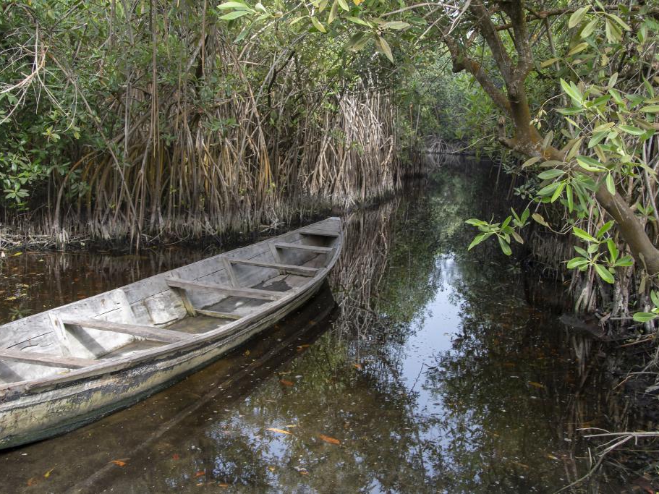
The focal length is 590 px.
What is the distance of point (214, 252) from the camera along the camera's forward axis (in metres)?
8.89

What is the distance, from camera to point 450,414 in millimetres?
4401

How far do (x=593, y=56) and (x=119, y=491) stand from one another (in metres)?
3.82

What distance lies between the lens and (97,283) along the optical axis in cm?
704

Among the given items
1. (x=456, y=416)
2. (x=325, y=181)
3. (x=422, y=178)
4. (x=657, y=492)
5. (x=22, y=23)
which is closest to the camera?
(x=657, y=492)

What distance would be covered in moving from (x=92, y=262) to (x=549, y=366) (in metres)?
5.83

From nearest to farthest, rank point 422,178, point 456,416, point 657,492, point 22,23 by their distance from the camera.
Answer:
point 657,492, point 456,416, point 22,23, point 422,178

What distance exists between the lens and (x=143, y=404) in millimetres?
4261

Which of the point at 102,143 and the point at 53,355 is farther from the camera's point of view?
the point at 102,143

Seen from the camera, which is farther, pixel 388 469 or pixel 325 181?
pixel 325 181

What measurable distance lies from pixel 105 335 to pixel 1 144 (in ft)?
13.0

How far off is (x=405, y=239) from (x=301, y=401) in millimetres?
6827

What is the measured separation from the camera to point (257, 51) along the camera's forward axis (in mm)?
9600

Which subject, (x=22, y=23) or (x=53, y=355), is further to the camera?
(x=22, y=23)

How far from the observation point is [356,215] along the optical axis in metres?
13.0

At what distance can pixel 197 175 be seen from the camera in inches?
343

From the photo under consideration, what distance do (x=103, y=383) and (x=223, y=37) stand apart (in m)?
5.60

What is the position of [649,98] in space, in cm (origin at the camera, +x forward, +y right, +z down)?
(317, 170, -79)

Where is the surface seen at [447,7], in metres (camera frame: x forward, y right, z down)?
(3.89, 0.77, -1.57)

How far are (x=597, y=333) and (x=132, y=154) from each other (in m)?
6.33

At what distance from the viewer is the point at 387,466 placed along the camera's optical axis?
3697mm

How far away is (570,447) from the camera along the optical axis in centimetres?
396

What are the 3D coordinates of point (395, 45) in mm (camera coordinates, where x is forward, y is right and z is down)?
(5224, 581, -1783)
